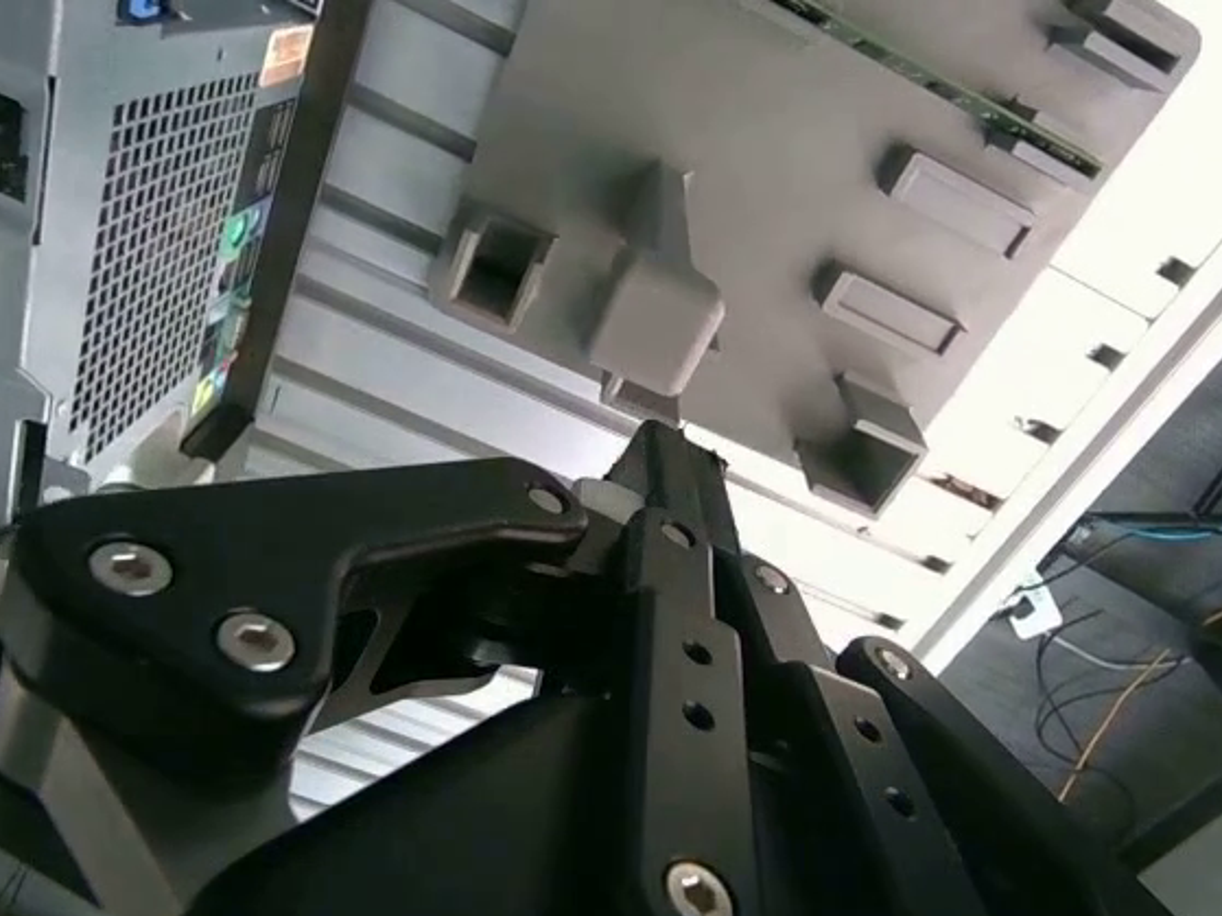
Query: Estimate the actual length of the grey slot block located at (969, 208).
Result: approximately 5.7 cm
